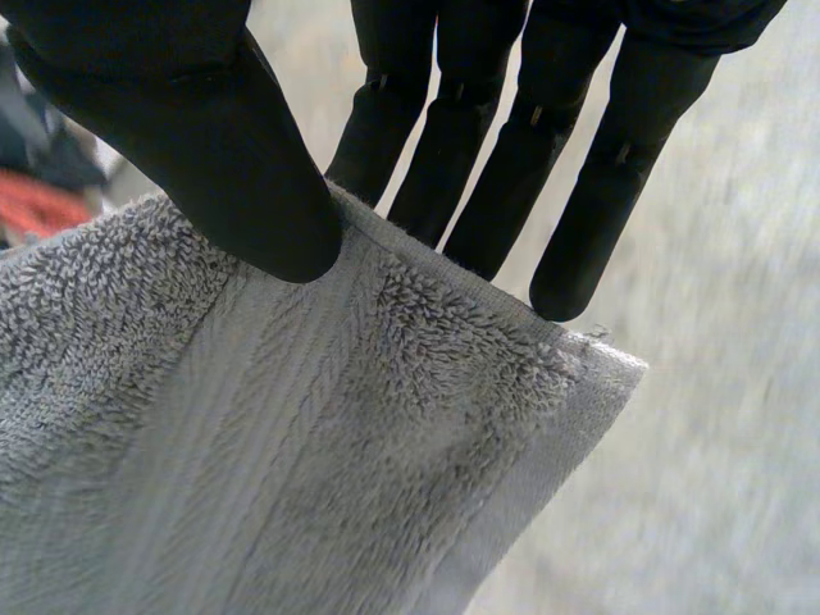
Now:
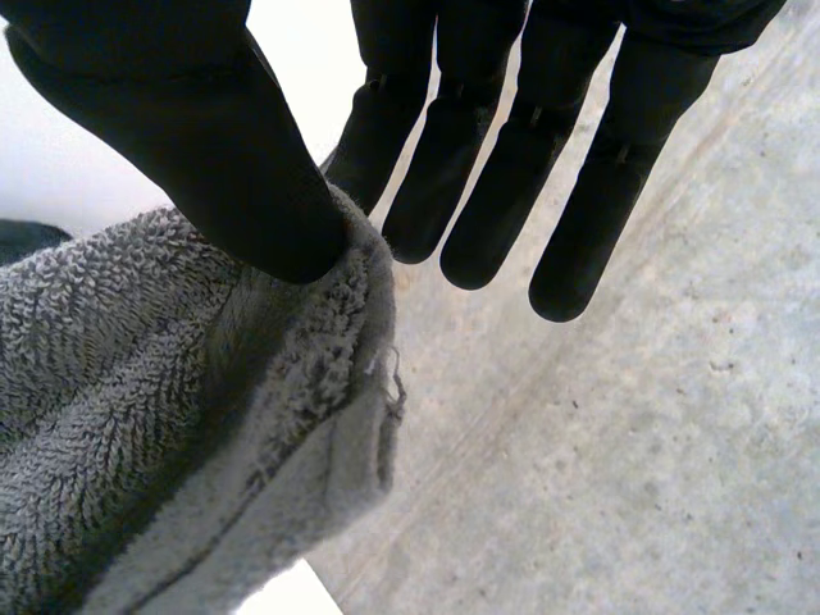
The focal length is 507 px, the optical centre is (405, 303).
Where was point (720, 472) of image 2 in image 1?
[699, 302]
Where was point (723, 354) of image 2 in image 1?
[723, 174]
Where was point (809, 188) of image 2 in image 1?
out of view
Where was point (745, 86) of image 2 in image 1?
out of view
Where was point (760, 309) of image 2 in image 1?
[775, 122]
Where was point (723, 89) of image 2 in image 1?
out of view
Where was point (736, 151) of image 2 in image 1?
out of view
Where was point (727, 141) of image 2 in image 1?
out of view
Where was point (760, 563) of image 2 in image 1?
[724, 393]
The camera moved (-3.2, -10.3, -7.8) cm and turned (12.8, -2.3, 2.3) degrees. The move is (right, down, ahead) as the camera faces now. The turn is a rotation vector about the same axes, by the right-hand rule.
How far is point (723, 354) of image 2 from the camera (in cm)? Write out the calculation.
Match in image 1: (723, 174)
Lens distortion: small
With the camera's turn undone = (723, 174) rotated by (-12.8, 2.3, -2.3) degrees = (737, 275)
Disparity in y = 275 − 354 = -79 px
Pixels from centre = 275 − 303 = -28 px
Depth = (focal length × move down − pixels from centre × move ahead) / disparity = (507 × (-10.3) − (-28) × (-7.8)) / (-79) = (-5222.1 − 218.4) / (-79) = -5440.5 / (-79) = 68.9 cm
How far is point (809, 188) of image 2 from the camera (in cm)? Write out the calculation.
Match in image 1: out of view, so can't triangulate
Depth ≈ 67.1 cm
